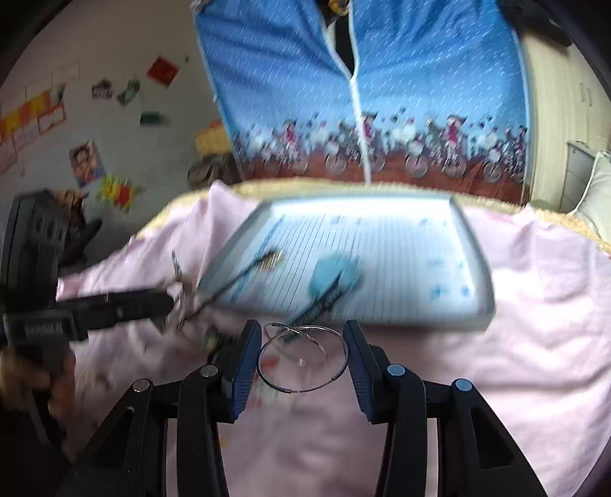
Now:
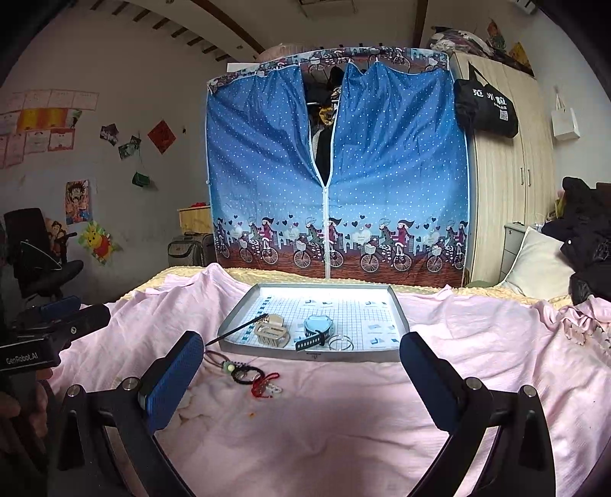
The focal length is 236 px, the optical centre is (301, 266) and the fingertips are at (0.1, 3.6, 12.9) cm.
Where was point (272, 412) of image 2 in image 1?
[255, 435]
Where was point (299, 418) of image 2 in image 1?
[302, 449]
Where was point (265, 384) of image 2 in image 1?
[254, 376]
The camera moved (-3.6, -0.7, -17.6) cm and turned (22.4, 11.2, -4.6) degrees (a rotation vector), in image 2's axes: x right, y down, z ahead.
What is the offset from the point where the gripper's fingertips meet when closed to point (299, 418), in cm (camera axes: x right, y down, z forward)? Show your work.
Match in image 1: (302, 449)
Lens distortion: too large to triangulate
Depth ≈ 24.0 cm
Right of the camera ≈ -0.3 cm
Down from the camera ≈ 18.2 cm
Offset = (right, down, depth) - fingertips = (-0.3, 18.2, 24.0) - (0.1, 3.6, 12.9) = (-0.4, 14.6, 11.1) cm
If I closed now, would that point be between the fingertips? no
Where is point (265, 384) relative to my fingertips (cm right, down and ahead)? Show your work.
Match in image 1: (254, 376)
Lens distortion: large, but it has little effect on this depth
Without the rotation = (254, 376) rotated by (-22.4, -11.2, 4.6) degrees = (158, 531)
Shift in y = 531 - 384 = 147 px
Pixels from centre = 531 - 266 = 265 px
Depth = (focal length * move down - pixels from centre * move ahead) / shift = (236 * (-0.7) - 265 * (-17.6)) / 147 = (-165.2 - (-4664)) / 147 = 4498.8 / 147 = 30.6 cm
Right of the camera ≈ -5.2 cm
Down from the camera ≈ 16.9 cm
Offset = (right, down, depth) - fingertips = (-5.2, 16.9, 30.6) - (0.1, 3.6, 12.9) = (-5.3, 13.3, 17.7) cm
If I closed now, would that point be between the fingertips? no
